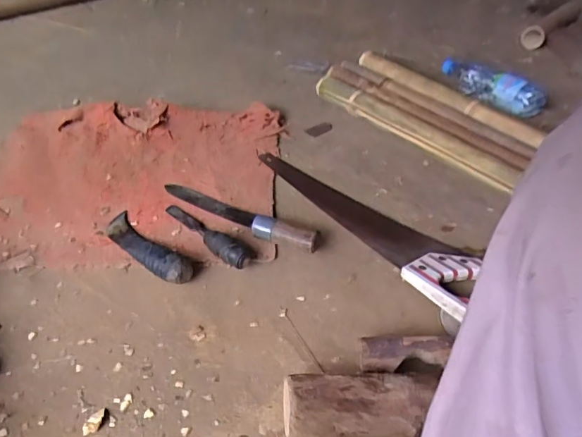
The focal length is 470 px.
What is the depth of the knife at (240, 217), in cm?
81.3
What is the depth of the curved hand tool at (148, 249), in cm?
77.1
